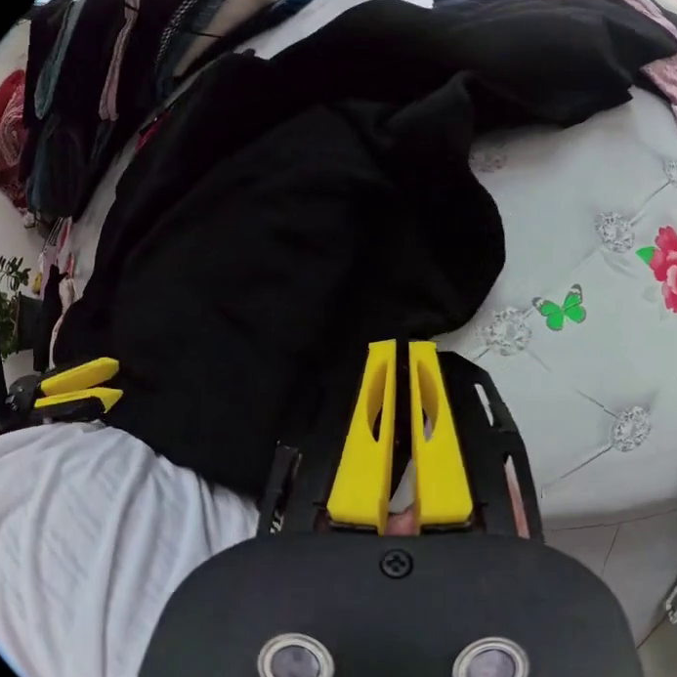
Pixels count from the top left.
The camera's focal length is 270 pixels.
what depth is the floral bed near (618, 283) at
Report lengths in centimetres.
Depth: 14.5 cm.
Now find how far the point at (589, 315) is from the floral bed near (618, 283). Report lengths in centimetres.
Around 4.3 cm.
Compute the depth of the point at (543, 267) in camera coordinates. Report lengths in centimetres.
It's roughly 17.6 cm from the lens.
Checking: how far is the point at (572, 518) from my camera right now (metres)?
Somewhere near 0.145 m.
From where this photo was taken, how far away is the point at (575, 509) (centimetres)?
It's about 14.5 cm away.
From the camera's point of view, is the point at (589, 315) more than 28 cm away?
no
